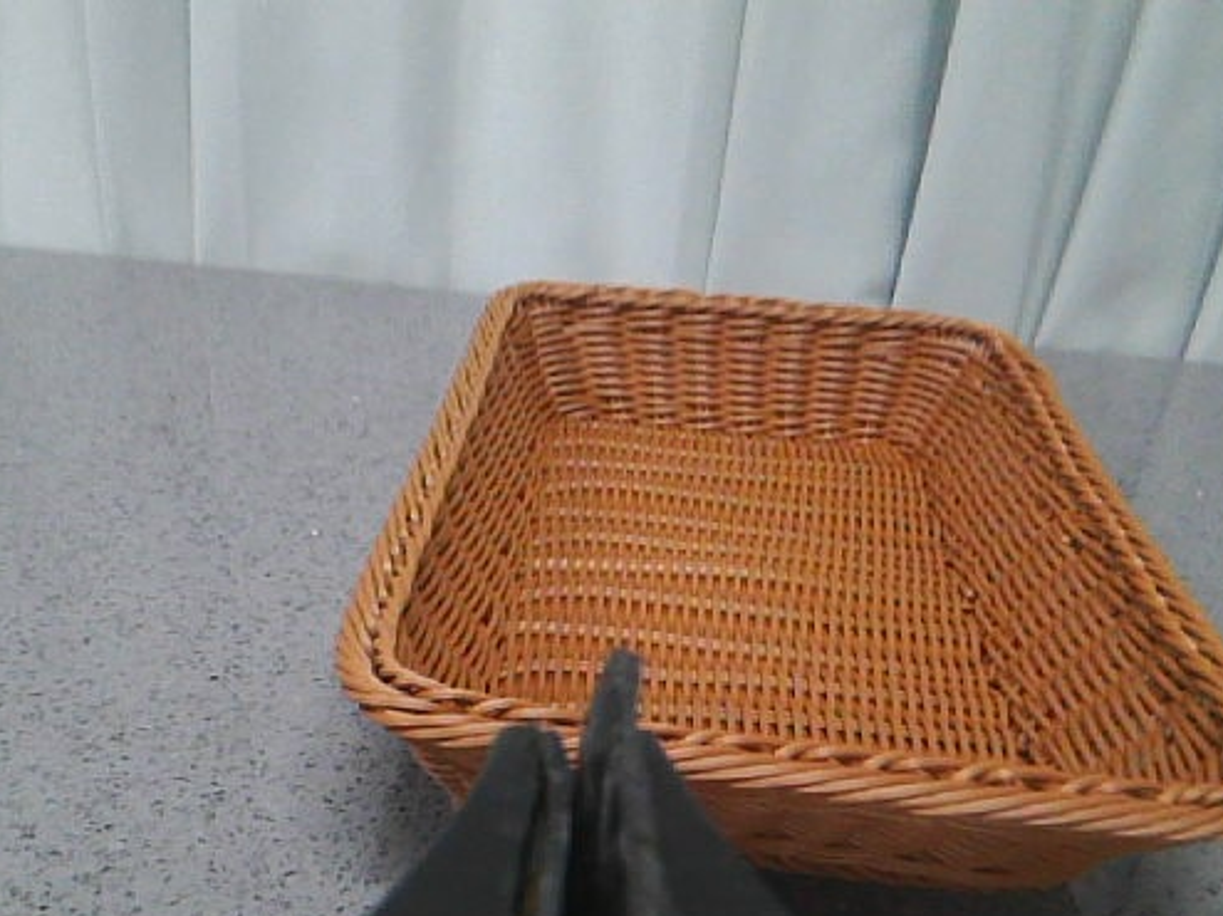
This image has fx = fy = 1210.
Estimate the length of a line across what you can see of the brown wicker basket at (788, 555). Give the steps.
True span ≈ 24.4 cm
Opposite edges: (374, 543), (1214, 629)
Span in pixels = √((1214 − 374)² + (629 − 543)²) = 844 px
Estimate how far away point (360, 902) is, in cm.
32.3
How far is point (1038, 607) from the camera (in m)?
0.417
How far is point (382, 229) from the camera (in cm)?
74.1
